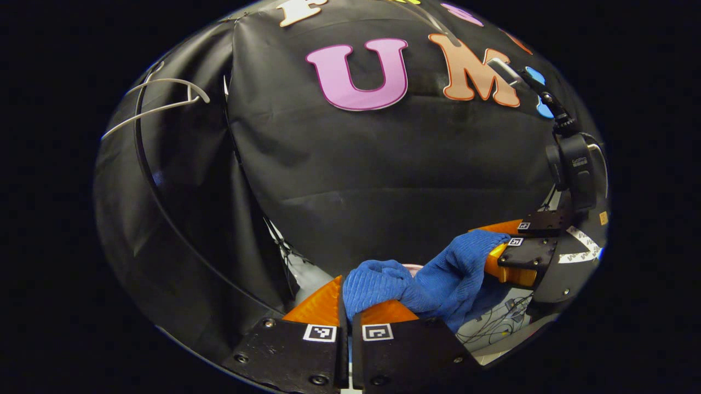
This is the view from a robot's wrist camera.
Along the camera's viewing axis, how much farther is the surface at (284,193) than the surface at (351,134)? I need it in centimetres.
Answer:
14.2 cm
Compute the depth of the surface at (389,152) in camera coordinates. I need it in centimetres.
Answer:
48.4 cm
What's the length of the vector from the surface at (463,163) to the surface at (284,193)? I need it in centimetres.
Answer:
62.9 cm
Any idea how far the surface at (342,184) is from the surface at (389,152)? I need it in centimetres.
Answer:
18.7 cm
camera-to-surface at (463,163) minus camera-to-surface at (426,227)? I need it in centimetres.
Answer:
-13.3 cm
